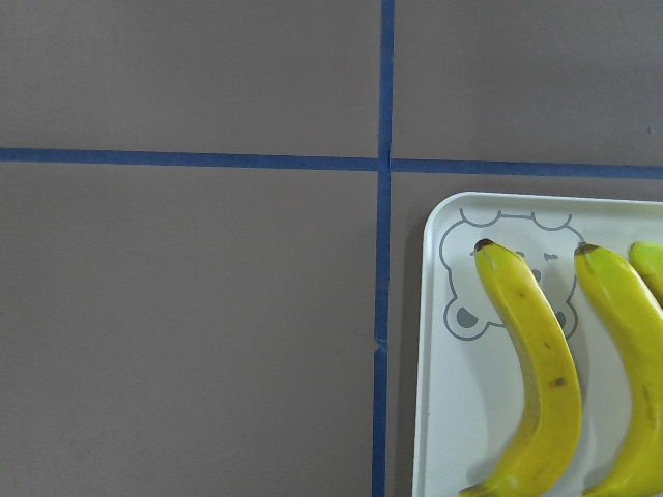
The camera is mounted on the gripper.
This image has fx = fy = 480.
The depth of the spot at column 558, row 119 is 36.8cm.
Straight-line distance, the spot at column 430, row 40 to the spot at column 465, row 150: 8.8cm.
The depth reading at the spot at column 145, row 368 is 35.6cm.
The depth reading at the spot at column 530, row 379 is 34.1cm.
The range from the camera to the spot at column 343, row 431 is 36.0cm.
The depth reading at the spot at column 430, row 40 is 36.5cm.
